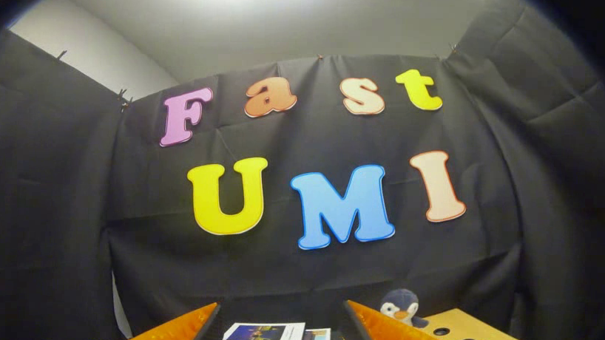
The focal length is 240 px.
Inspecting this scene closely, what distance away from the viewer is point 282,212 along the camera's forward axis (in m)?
0.878

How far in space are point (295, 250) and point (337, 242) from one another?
15.7cm

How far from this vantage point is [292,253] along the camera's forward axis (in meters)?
0.825

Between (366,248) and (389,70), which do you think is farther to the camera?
(389,70)

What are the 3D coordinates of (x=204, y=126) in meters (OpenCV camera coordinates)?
(-0.439, -0.246, 1.038)

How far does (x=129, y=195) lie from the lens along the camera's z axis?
2.984 feet

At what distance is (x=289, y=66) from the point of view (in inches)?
44.44

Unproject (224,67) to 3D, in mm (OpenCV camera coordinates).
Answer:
(-864, -1421, 2522)

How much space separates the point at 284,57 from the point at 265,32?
42.7cm

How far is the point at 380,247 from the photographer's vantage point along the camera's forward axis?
80.4 centimetres

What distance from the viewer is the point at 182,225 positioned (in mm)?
868

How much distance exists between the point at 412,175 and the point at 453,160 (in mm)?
223

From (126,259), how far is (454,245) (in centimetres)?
137.2

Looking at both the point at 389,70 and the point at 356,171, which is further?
the point at 389,70

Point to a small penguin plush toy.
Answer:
[402, 306]

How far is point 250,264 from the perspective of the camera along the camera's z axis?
0.814 metres

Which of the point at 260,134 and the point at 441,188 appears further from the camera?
the point at 260,134

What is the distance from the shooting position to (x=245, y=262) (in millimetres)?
817
